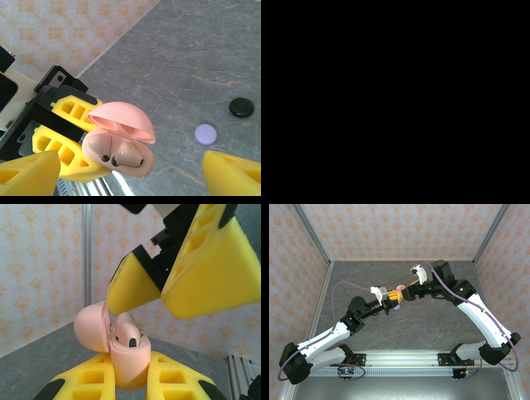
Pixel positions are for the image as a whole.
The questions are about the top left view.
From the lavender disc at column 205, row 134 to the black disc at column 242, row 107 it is 10.4 centimeters.
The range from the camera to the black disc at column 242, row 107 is 38.5 centimeters.
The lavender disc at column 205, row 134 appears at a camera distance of 39.1 centimeters.
